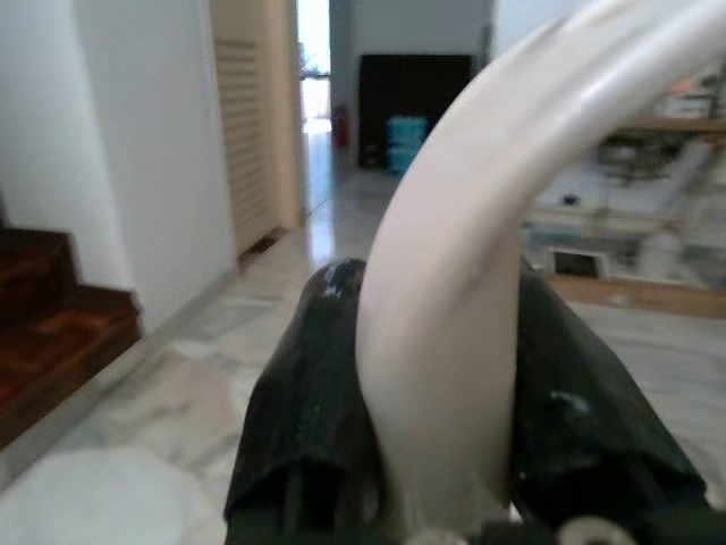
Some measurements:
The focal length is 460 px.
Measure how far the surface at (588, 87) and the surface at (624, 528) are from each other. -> 63 millimeters
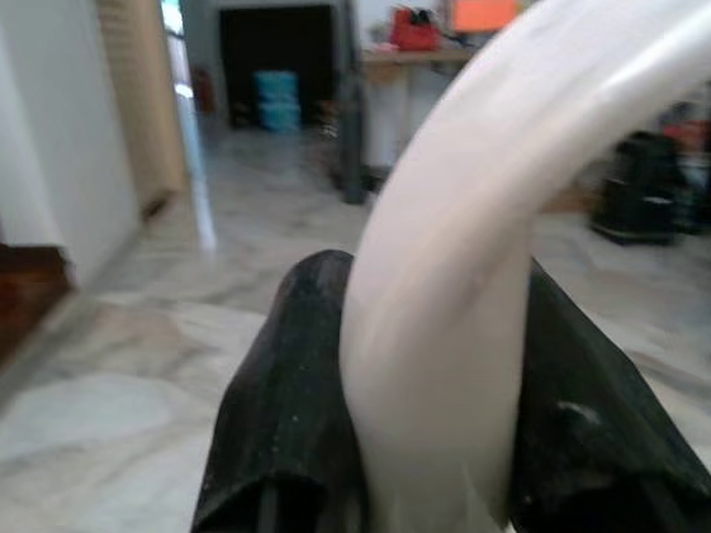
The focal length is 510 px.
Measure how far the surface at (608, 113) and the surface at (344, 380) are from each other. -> 46 millimeters
